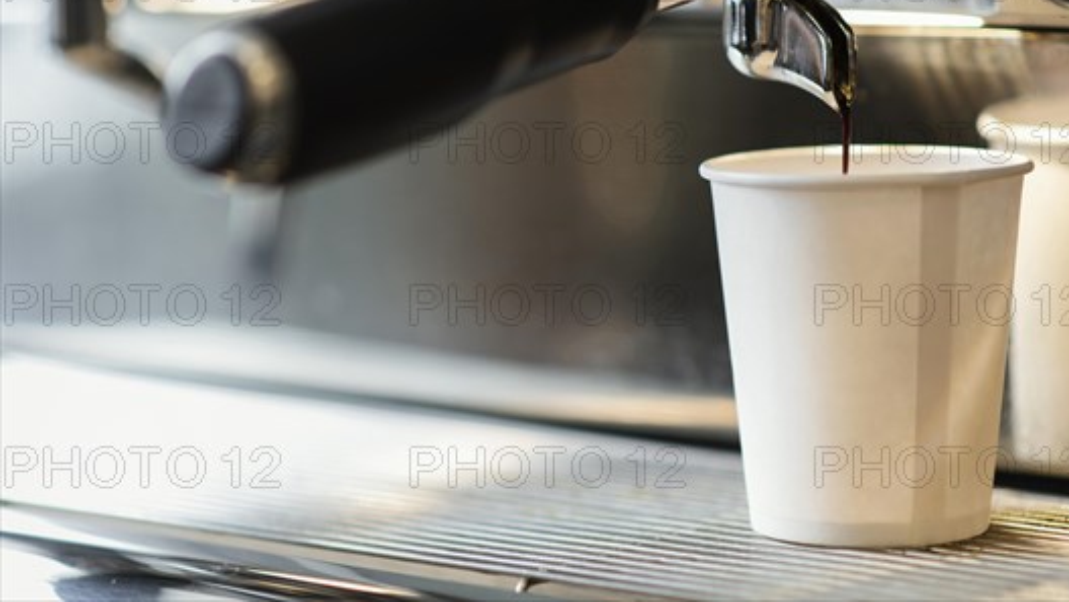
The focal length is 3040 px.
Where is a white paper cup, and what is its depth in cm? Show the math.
Position in the image: (867, 337)
Edge pixels: (863, 146), (871, 544)
Span in the image = sqrt((871 - 863)^2 + (544 - 146)^2) = 398 px
Actual span ≈ 9.8 cm
Depth = focal length * actual span / span in the image = 3040 * 9.8 / 398 = 74.9 cm
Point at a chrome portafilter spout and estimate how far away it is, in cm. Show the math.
Position in the image: (792, 43)
Edge pixels: (725, 9), (855, 76)
Span in the image = sqrt((855 - 725)^2 + (76 - 9)^2) = 146 px
Actual span ≈ 3.5 cm
Depth = focal length * actual span / span in the image = 3040 * 3.5 / 146 = 72.9 cm
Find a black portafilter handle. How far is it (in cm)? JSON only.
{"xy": [395, 57], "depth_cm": 56.2}
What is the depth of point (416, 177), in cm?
90.1
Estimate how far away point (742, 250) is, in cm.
75.5
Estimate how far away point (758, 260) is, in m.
0.752
